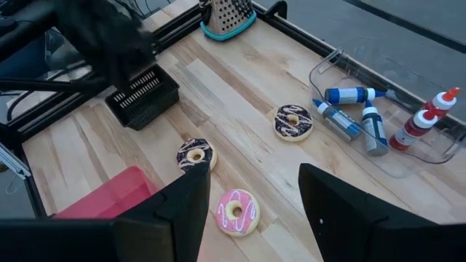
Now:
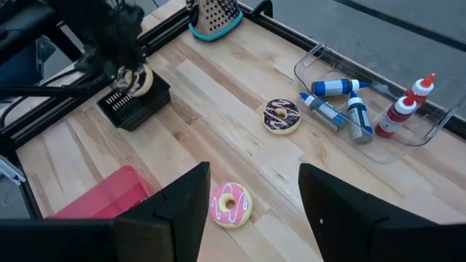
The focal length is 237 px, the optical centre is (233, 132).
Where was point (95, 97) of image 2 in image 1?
[103, 94]
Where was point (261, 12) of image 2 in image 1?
[275, 13]
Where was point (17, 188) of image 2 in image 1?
[22, 181]
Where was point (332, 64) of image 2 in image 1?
[347, 71]
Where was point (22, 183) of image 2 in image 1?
[27, 177]
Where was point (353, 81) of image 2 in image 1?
[369, 90]
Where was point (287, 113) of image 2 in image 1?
[299, 120]
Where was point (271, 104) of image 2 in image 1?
[282, 110]
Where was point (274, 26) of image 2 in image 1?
[289, 28]
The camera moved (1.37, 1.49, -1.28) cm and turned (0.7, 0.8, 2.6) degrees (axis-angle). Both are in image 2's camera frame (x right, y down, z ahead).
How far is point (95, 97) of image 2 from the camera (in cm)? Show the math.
In image 1: (103, 94)
Lens distortion: small
Without the rotation = (103, 94) rotated by (-0.7, -0.8, -2.6) degrees = (97, 103)
Disparity in y = 103 - 97 = 6 px, too small to triangulate
Depth by eye ~ 66.0 cm
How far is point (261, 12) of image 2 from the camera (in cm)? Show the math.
In image 1: (275, 13)
Lens distortion: small
Without the rotation = (275, 13) rotated by (-0.7, -0.8, -2.6) degrees = (266, 15)
Disparity in x = 266 - 261 = 5 px, too small to triangulate
Depth by eye ~ 70.4 cm
